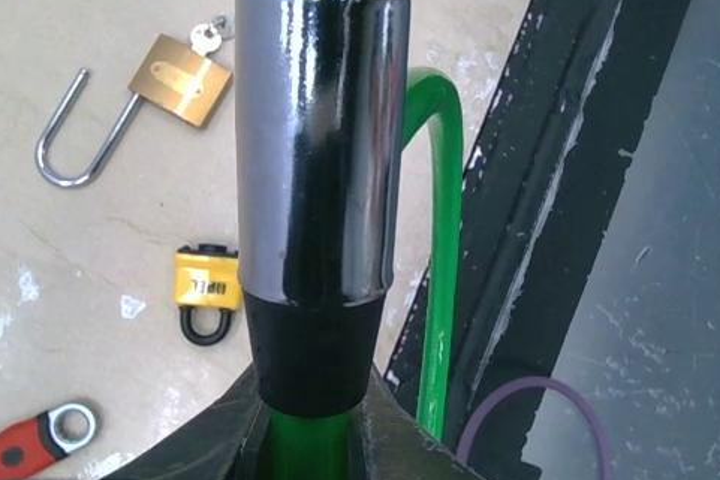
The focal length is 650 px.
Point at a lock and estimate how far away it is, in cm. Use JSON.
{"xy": [181, 81], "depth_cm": 43.6}
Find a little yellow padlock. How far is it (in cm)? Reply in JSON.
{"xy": [208, 290], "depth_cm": 41.7}
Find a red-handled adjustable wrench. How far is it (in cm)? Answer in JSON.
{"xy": [32, 444], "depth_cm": 41.2}
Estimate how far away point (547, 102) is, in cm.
47.1
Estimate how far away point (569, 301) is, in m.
0.460
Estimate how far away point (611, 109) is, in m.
0.472
